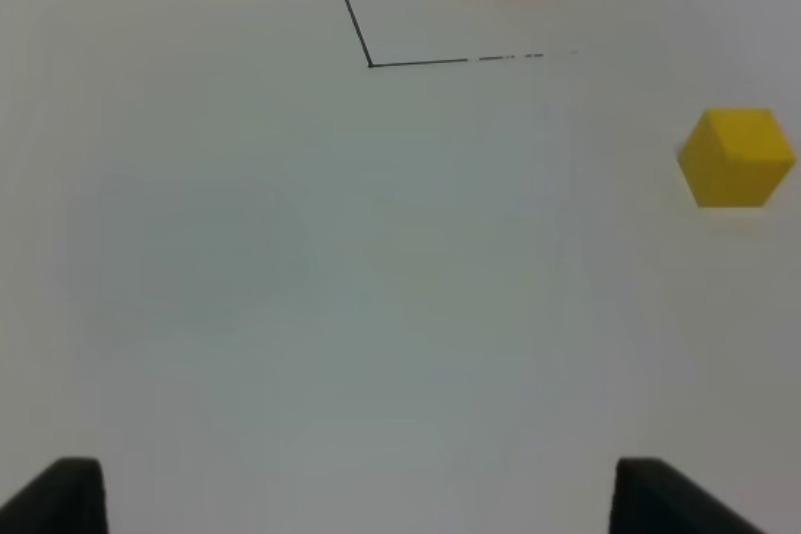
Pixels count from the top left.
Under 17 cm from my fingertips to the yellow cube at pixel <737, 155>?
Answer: No.
